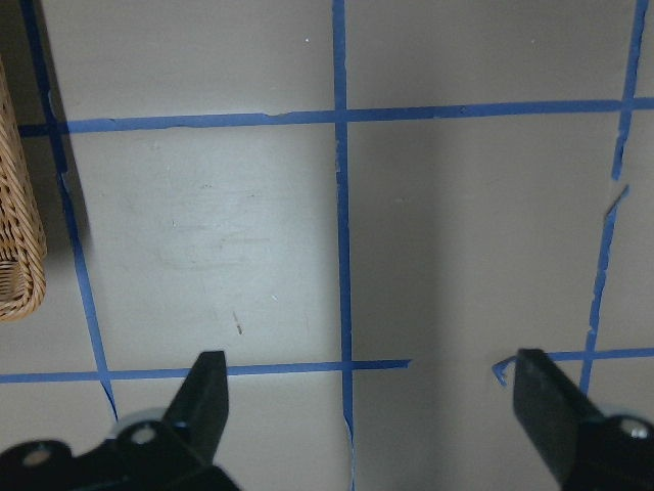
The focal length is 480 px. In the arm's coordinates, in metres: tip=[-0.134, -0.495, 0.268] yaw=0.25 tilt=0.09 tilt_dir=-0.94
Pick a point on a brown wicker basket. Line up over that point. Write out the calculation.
Brown wicker basket: pixel (21, 227)
Spot straight below the gripper: (344, 199)
Error right in the image ≈ -0.247 m
Error up in the image ≈ -0.005 m
Image right, in the arm's axes = (cos(yaw), sin(yaw)) = (cos(0.25), sin(0.25)) = (0.969, 0.247)
Image up, in the arm's axes = (-sin(yaw), cos(yaw)) = (-0.247, 0.969)
Move = error right * image right + error up * image up = -0.247 * (0.969, 0.247) + (-0.005) * (-0.247, 0.969) = (-0.238, -0.066) m
Goal = tip + move = (-0.134, -0.495) + (-0.238, -0.066) = (-0.372, -0.561) m
Distance to move = sqrt((-0.238)^2 + (-0.066)^2) = 0.247 m
Lined up already (within 0.02 m)? 0.247 >= 0.02, so no
